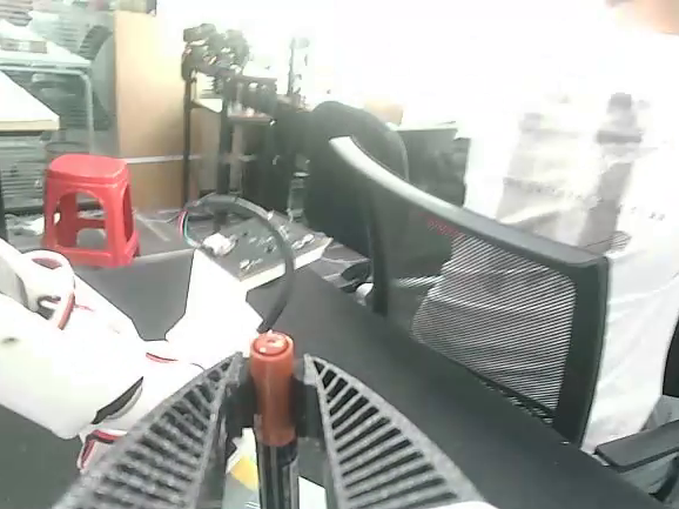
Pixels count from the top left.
1. Before I go further, how long is the red-orange cap seen at (273, 406) (millimeters)?
30mm
2. What's the camera depth reading for the red-orange cap seen at (273, 406) (millimeters)?
128mm
